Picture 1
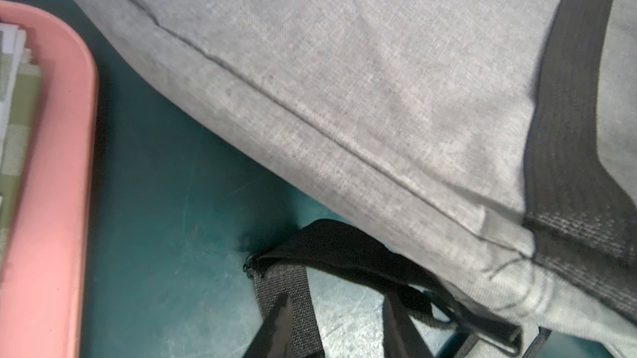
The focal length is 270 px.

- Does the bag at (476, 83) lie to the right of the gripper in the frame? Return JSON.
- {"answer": true}
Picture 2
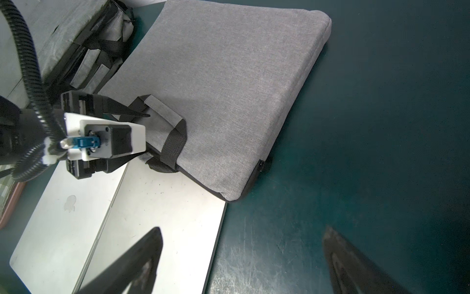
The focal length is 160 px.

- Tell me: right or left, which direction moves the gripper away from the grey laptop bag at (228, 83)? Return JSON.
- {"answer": "right"}
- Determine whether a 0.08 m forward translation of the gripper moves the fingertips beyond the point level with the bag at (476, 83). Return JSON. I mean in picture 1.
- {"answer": true}
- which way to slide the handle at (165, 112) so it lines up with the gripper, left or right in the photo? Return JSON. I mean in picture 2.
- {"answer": "right"}
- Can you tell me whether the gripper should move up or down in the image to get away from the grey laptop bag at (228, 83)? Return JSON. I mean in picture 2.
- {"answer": "down"}
